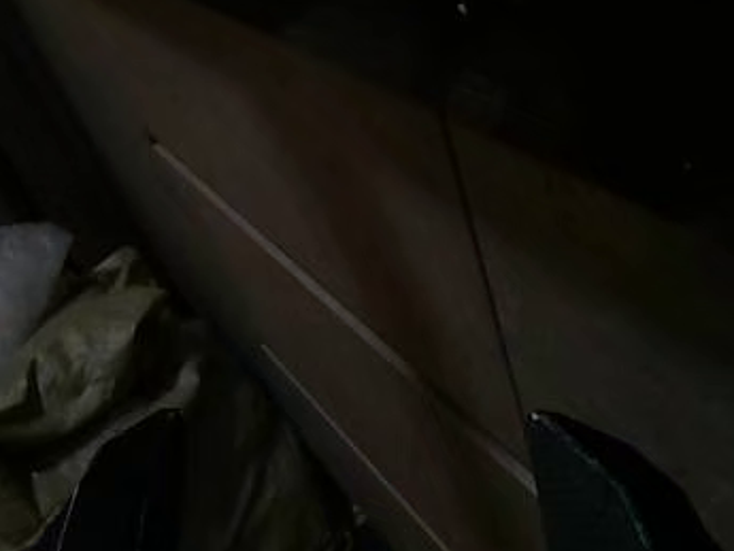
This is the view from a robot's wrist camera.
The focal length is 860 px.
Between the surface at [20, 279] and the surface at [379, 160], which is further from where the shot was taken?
surface at [20, 279]
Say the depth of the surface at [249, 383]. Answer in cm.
95.5
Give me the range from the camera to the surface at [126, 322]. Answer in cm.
86.1
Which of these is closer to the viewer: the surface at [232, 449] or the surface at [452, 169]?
surface at [452, 169]
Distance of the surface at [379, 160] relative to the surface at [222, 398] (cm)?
66.0
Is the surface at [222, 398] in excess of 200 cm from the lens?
No
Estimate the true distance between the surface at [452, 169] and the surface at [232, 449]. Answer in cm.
69.9
